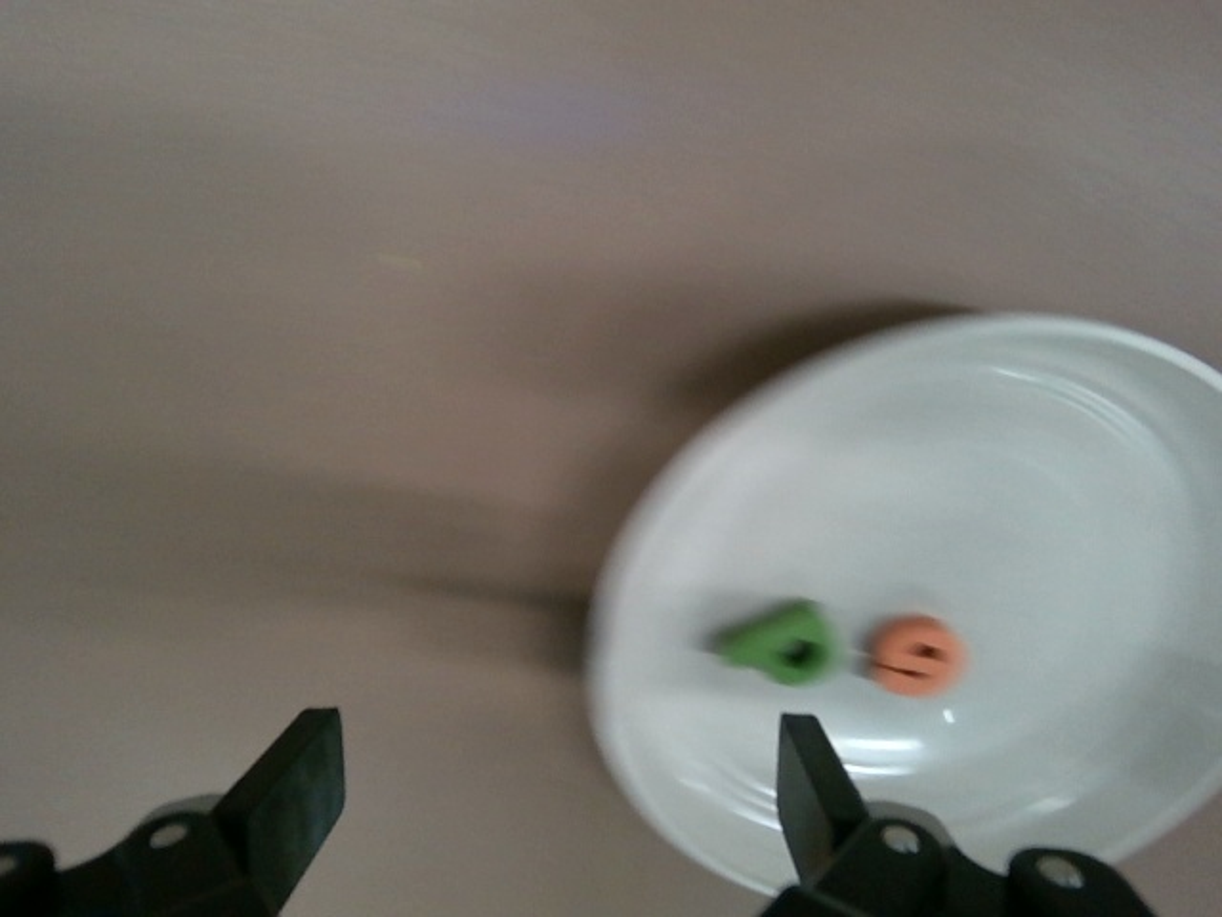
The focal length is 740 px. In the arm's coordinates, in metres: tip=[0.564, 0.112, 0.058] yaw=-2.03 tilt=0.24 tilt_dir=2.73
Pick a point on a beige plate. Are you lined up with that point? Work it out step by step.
Beige plate: at (1070, 440)
Spot straight below the gripper: (574, 592)
Offset right in the picture: about 0.134 m
Offset up in the picture: about 0.049 m
Picture right, in the arm's axes = (cos(yaw), sin(yaw)) = (cos(-2.03), sin(-2.03)) = (-0.443, -0.896)
Picture up, in the arm's axes = (-sin(yaw), cos(yaw)) = (0.896, -0.443)
Move = offset right * picture right + offset up * picture up = 0.134 * (-0.443, -0.896) + 0.049 * (0.896, -0.443) = (-0.015, -0.142) m
Goal = tip + move = (0.564, 0.112) + (-0.015, -0.142) = (0.549, -0.030) m
Length of the move = sqrt((-0.015)^2 + (-0.142)^2) = 0.143 m
Lined up (within 0.02 m)? 0.143 >= 0.02, so no
